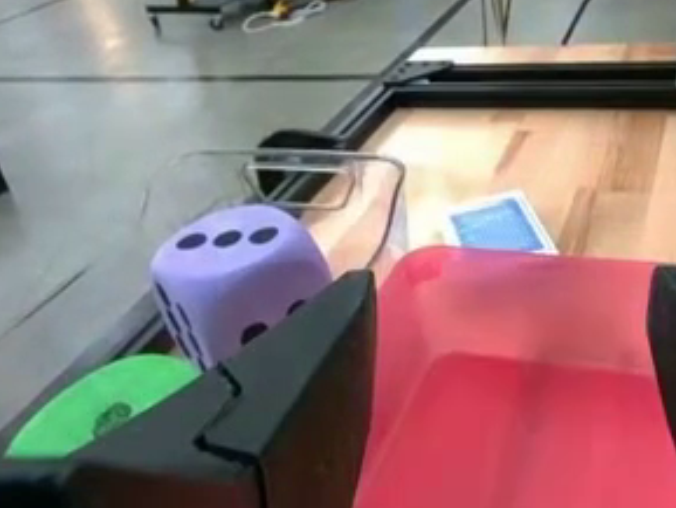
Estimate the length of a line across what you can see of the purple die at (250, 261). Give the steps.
Real size ≈ 9.0 cm
Edges: (166, 320), (303, 225)
Size in the image = √((303 − 166)² + (320 − 225)²) = 167 px
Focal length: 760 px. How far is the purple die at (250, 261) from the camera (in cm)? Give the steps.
Depth = focal length × real size / size in the image = 760 × 9.0 / 167 = 41.0 cm
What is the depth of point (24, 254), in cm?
242.4
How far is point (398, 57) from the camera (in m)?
3.52
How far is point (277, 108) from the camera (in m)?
3.19
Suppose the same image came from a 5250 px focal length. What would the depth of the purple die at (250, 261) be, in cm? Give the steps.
Depth = focal length × real size / size in the image = 5250 × 9.0 / 167 = 282.9 cm
